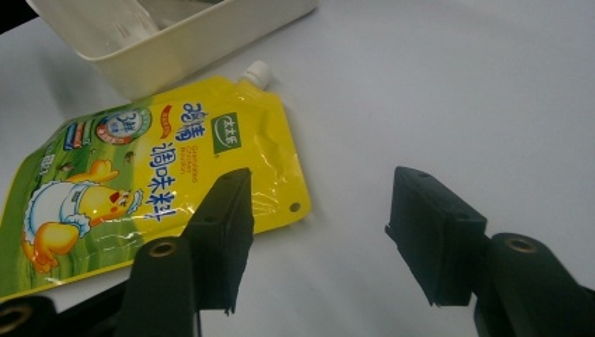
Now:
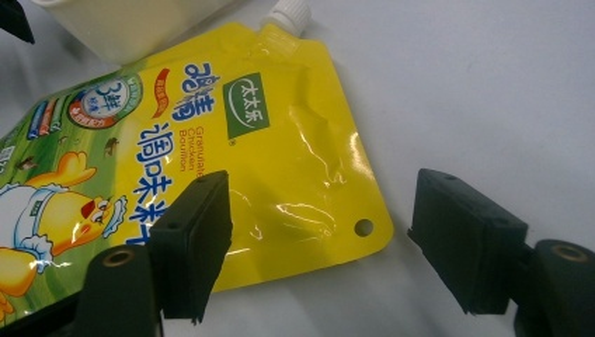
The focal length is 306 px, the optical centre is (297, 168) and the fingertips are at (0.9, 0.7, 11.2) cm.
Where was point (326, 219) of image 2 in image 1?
[273, 203]
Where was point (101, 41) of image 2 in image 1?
[122, 83]
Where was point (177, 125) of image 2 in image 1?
[179, 144]
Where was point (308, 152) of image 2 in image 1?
[264, 163]
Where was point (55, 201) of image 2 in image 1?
[90, 192]
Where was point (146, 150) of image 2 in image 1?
[156, 160]
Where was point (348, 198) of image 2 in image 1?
[288, 191]
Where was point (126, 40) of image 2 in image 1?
[139, 83]
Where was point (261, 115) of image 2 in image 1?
[236, 140]
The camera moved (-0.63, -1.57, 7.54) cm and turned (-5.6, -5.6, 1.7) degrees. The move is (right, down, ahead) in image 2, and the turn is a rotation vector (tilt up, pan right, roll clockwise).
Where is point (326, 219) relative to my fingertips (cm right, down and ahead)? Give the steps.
Match in image 1: (273, 203)
Lens distortion: small
Without the rotation = (273, 203) rotated by (5.6, 5.6, -1.7) degrees = (304, 173)
Parallax in y = 173 - 219 = -46 px
Pixels from centre = 173 - 168 = 5 px
Depth = (focal length * move down - pixels from centre * move ahead) / parallax = (306 * (-1.57) - 5 * 7.54) / (-46) = (-480.42 - 37.7) / (-46) = -518.12 / (-46) = 11.3 cm
Right of the camera = (x - centre x) * depth / focal length = (326 - 297) * 11.3 / 306 = 1.1 cm
Down from the camera = (y - centre y) * depth / focal length = (219 - 168) * 11.3 / 306 = 1.9 cm
From the fingertips = (right, down, depth) - fingertips = (1.1, 1.9, 11.3) - (0.9, 0.7, 11.2) = (0.2, 1.2, 0.1) cm
Between the fingers? maybe
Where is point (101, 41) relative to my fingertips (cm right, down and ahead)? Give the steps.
Match in image 1: (122, 83)
Lens distortion: small
Without the rotation = (122, 83) rotated by (5.6, 5.6, -1.7) degrees = (152, 60)
Parallax in x = 152 - 101 = 51 px
Pixels from centre = 152 - 297 = -145 px
Depth = (focal length * move right - pixels from centre * move ahead) / parallax = (306 * (-0.63) - (-145) * 7.54) / 51 = (-192.78 - (-1093.3)) / 51 = 900.52 / 51 = 17.7 cm
Right of the camera ~ -11.5 cm
Down from the camera ~ -7.4 cm
From the fingertips = (right, down, depth) - fingertips = (-11.5, -7.4, 17.7) - (0.9, 0.7, 11.2) = (-12.4, -8.1, 6.5) cm
Between the fingers? no
